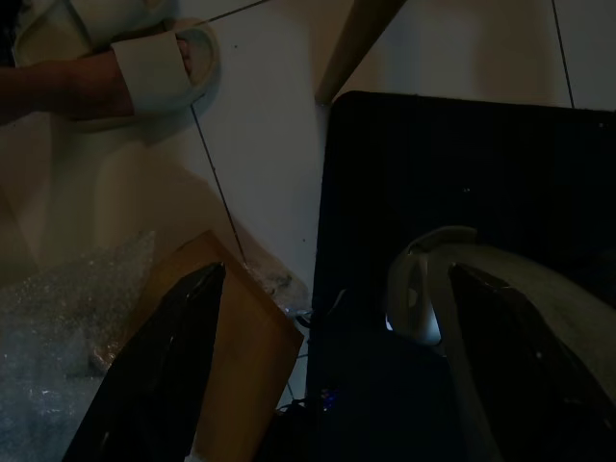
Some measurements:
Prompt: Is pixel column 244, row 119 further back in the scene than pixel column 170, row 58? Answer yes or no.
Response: yes

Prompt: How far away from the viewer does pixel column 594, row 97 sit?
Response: Roughly 25.1 inches from the viewpoint.

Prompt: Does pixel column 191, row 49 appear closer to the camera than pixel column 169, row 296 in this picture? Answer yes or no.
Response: no

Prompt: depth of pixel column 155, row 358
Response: About 2.8 inches from the camera.

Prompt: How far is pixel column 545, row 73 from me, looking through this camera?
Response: I'd estimate 25.2 inches.

